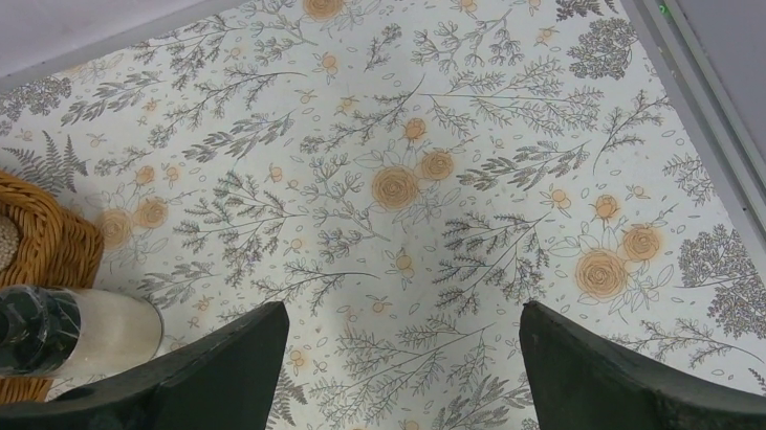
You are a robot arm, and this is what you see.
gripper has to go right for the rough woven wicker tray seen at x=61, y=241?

no

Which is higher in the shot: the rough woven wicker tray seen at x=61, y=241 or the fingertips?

the rough woven wicker tray seen at x=61, y=241

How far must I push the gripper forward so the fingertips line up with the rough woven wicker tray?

153 mm

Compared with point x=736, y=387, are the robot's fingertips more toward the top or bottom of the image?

top

